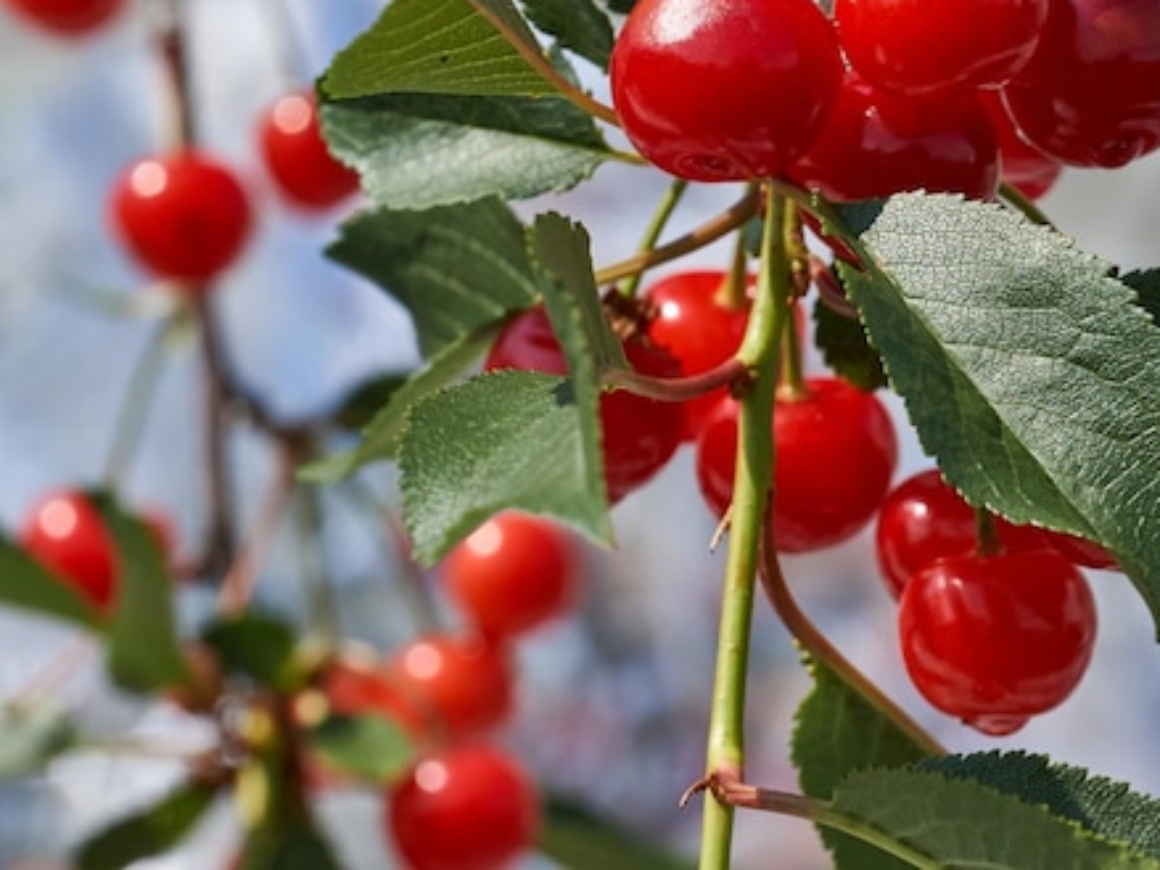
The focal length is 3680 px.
The distance between the lens and the cherry stem near <833, 651> is 36 cm.
The distance of the cluster of cherries near <912, 64> from the green leaf near <1042, 384> is about 3 cm.
Along the camera's viewing axis, the cluster of cherries near <912, 64> is 33 cm out.
The distance between the camera and the ripe red cherry near <725, 72> comes out to 33 cm.
The distance from the camera to the green leaf near <1042, 384> is 32 cm.
